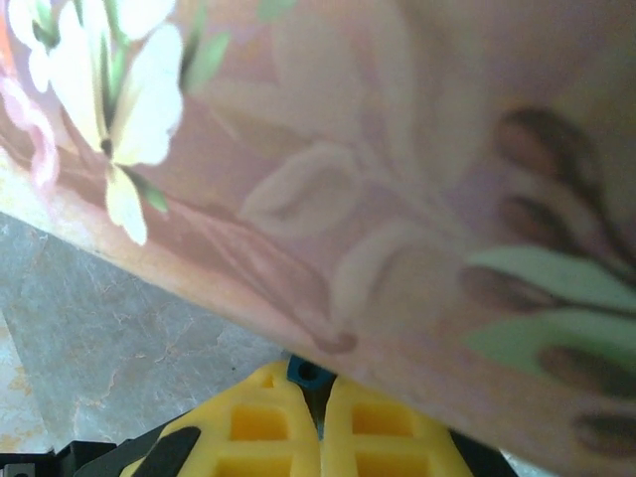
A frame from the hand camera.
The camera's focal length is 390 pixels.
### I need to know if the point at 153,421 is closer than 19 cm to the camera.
Nope.

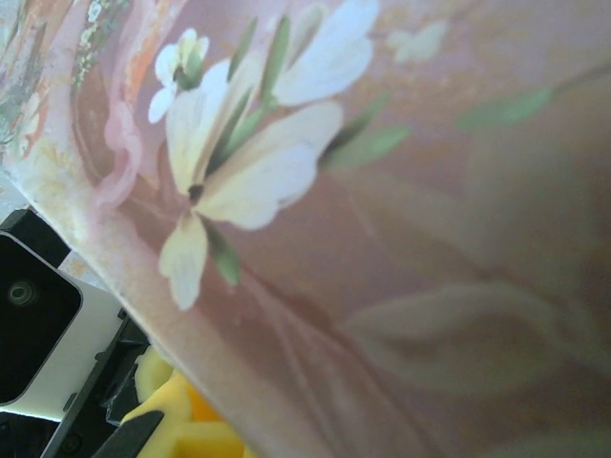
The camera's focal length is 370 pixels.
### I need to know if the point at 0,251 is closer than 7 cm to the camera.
Nope.

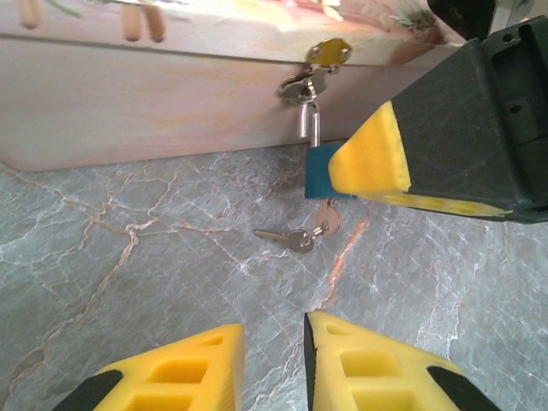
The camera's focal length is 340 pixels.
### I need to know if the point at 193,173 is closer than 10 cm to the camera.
Nope.

